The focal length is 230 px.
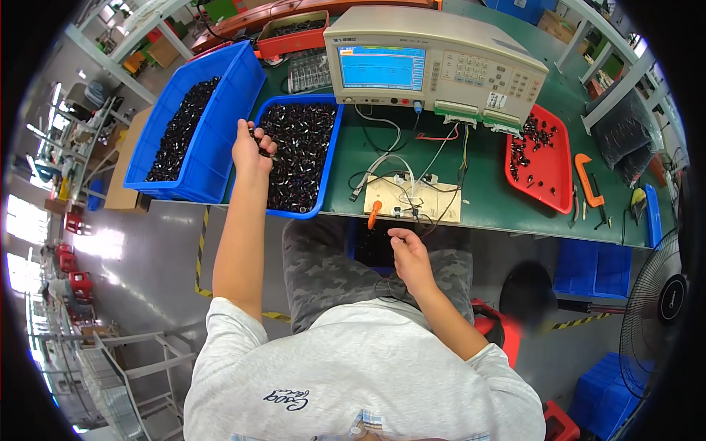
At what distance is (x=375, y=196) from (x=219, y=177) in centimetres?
38.4

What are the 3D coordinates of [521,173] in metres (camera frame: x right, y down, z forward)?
(0.417, -0.121, 0.431)

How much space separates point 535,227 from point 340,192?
1.576 ft

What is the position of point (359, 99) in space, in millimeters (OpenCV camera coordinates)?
(17, -256, 419)

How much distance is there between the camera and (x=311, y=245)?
677 mm

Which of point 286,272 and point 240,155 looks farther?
point 286,272

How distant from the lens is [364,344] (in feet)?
1.179

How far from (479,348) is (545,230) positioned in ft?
1.081

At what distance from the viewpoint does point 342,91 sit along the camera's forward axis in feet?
1.285

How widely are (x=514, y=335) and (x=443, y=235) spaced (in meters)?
0.521

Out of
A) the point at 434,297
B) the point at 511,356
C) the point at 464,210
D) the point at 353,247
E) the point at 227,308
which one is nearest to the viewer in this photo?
the point at 227,308

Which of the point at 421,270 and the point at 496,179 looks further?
the point at 496,179

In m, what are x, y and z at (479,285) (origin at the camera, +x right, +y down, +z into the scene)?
(0.711, 0.348, 1.080)

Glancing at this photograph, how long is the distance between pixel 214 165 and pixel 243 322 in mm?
377

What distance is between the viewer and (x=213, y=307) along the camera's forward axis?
1.010 feet

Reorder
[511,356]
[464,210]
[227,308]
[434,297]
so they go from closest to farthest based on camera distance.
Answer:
1. [227,308]
2. [434,297]
3. [464,210]
4. [511,356]

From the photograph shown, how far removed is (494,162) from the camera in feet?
1.522

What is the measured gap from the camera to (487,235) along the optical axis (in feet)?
3.547

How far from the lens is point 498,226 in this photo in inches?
16.79

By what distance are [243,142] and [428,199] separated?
1.254 feet

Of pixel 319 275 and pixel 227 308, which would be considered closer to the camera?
pixel 227 308

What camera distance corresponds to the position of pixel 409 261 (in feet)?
1.330

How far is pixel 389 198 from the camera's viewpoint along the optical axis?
0.453 m
